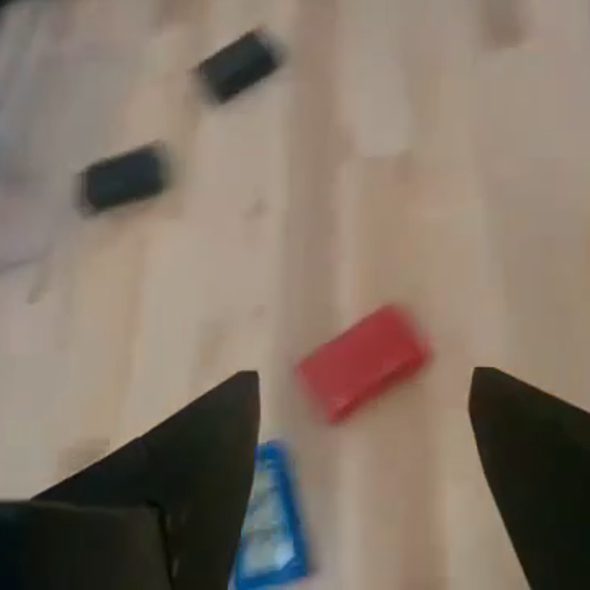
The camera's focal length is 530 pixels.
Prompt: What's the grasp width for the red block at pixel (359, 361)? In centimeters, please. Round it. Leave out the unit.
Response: 4

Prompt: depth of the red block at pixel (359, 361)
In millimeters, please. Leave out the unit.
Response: 270

